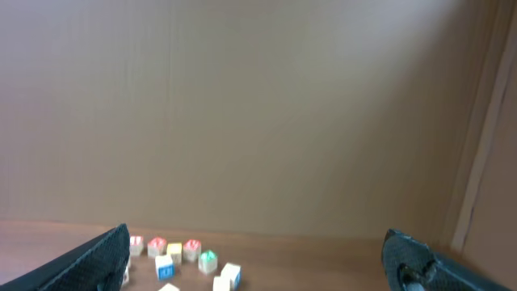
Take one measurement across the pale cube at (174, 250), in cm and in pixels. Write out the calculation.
Actual size ≈ 4.1 cm
Edge pixels: (174, 243), (174, 263)
Size in the image = 263 − 243 = 20 px
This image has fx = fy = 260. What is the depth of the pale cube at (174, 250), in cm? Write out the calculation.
Depth = focal length × actual size ÷ size in the image = 260 × 4.1 ÷ 20 = 53.3 cm
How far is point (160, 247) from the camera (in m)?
0.577
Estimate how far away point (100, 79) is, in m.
0.615
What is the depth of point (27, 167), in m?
0.672
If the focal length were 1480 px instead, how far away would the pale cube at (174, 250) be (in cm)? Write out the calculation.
Depth = focal length × actual size ÷ size in the image = 1480 × 4.1 ÷ 20 = 303.4 cm
